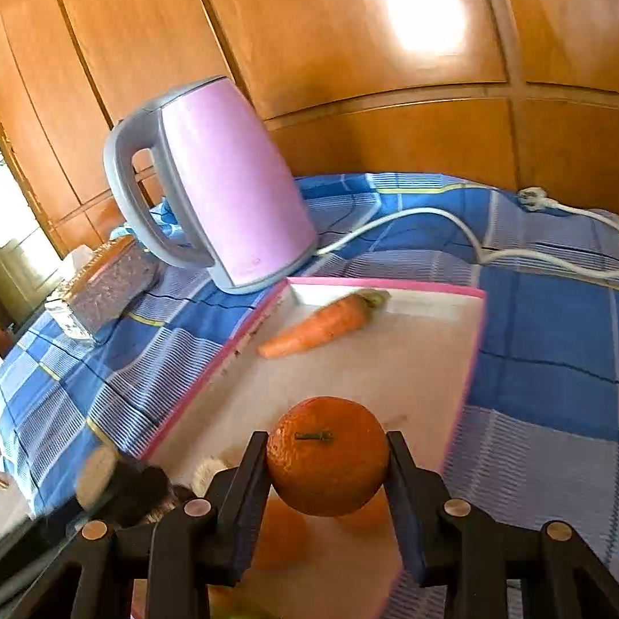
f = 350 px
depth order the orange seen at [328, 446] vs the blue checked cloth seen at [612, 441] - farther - The blue checked cloth
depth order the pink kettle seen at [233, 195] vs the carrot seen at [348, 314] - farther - The pink kettle
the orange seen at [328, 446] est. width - 3.7 centimetres
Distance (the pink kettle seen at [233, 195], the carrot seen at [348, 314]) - 17.6 centimetres
